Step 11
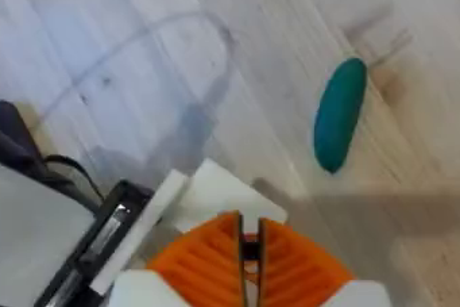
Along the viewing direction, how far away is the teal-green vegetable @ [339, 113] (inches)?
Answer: 15in
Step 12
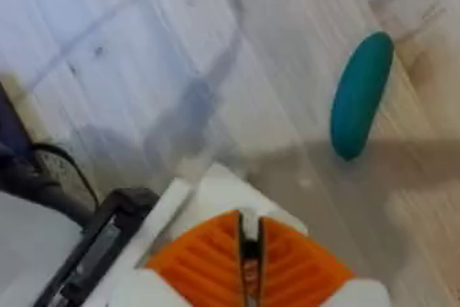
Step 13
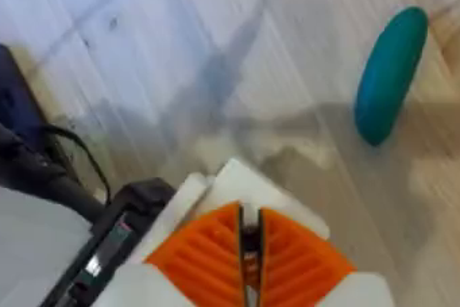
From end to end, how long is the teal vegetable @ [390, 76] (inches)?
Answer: 4in
